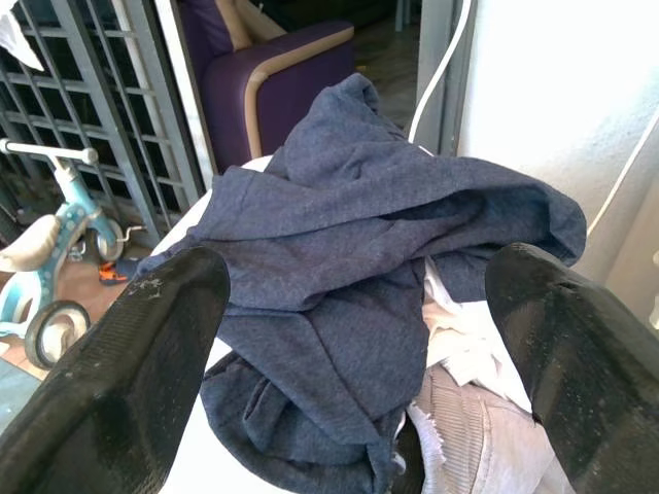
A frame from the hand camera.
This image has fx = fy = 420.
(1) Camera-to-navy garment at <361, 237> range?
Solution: around 20.4 centimeters
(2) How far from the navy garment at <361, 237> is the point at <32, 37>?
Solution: around 122.8 centimeters
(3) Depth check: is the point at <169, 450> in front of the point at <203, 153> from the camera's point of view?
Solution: yes
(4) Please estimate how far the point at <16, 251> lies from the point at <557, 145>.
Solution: around 118.6 centimeters
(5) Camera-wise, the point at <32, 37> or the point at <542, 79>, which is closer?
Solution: the point at <542, 79>
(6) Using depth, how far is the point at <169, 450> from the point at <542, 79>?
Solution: around 80.4 centimeters
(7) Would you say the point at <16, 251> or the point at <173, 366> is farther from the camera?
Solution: the point at <16, 251>
